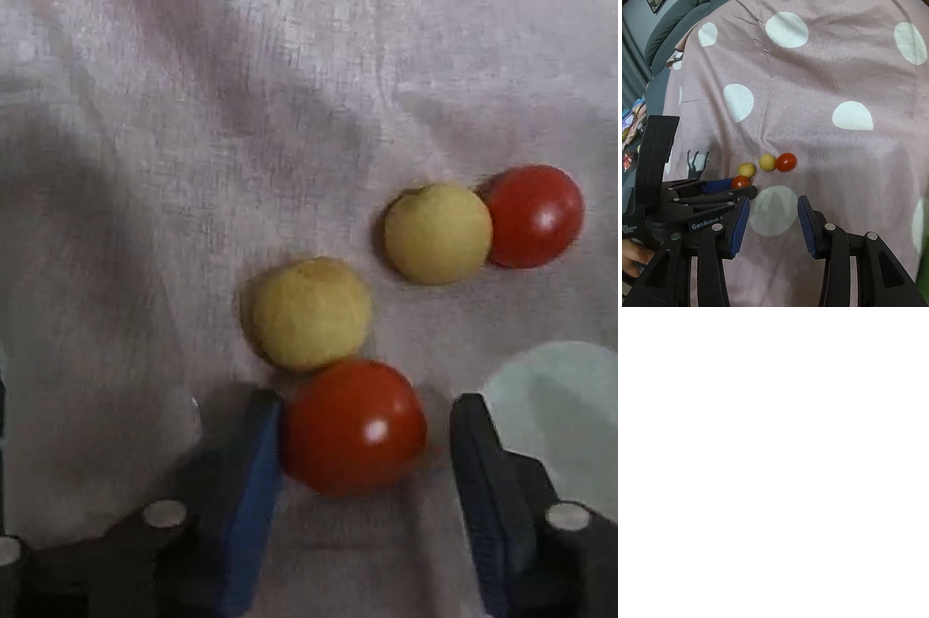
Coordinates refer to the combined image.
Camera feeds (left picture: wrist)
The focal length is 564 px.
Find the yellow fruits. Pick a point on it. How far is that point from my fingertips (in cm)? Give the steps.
Where the fingertips would meet: pixel (375, 415), depth ≈ 13.1 cm
Yellow fruits: pixel (308, 312), depth ≈ 11.7 cm
Ahead = object depth - fingertip depth = 11.7 - 13.1 = -1.4 cm
Right of the fingertips ≈ -1.4 cm
Down from the fingertips ≈ -2.6 cm
Distance = √(ahead² + right² + down²) = √((-1.4)² + (-1.4)² + (-2.6)²) = 3.3 cm
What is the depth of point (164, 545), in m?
0.07
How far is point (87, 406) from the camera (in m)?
0.09
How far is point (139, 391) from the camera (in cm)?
9.0
